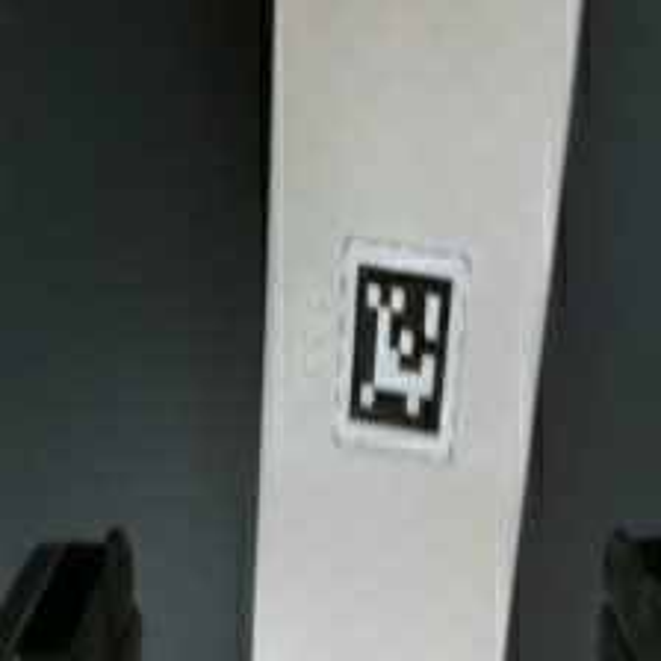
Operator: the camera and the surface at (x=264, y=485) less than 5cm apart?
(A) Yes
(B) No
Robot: B
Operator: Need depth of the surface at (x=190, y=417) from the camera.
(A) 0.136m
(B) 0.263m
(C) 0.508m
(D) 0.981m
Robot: A
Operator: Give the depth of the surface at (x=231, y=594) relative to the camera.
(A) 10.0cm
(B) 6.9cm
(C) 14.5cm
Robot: C
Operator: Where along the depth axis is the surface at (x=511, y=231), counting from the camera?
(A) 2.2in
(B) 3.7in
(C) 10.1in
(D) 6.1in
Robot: B
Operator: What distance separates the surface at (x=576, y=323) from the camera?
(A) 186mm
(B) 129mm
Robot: B
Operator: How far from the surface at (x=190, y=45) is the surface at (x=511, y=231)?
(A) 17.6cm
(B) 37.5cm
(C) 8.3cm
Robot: C
